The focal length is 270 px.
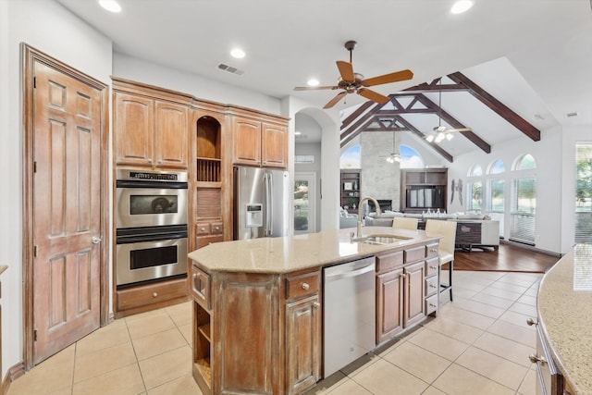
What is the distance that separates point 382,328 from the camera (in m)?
2.27

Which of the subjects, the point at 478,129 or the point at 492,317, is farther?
the point at 478,129

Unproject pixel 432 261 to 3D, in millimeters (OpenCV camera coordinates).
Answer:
(1439, 673, 2820)

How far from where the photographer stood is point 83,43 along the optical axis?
2.54 metres

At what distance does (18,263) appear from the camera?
6.54ft

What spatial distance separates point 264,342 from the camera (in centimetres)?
166

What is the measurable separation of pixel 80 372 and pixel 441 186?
12.6 m

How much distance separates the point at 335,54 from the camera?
317 cm

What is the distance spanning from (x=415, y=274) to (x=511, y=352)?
967 mm

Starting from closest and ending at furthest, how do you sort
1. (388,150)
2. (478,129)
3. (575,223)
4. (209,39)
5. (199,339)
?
(199,339) < (209,39) < (575,223) < (478,129) < (388,150)

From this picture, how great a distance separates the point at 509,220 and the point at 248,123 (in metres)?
7.98

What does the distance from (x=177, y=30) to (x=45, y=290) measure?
265 centimetres

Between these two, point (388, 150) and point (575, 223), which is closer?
point (575, 223)

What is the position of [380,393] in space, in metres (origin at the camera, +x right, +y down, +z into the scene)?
(0.58, 1.35, 1.84)

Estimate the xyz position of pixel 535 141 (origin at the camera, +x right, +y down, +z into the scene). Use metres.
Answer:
(5.94, -1.40, 6.64)

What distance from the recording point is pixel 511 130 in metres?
7.32

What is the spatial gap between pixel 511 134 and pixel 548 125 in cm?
139

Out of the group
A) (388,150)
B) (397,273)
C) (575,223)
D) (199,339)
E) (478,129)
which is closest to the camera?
(199,339)

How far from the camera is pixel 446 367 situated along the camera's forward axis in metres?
2.12

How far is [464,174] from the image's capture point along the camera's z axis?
407 inches

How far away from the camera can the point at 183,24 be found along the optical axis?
2.62 m

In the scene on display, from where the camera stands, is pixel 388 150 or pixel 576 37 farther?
pixel 388 150

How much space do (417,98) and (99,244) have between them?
28.8 ft
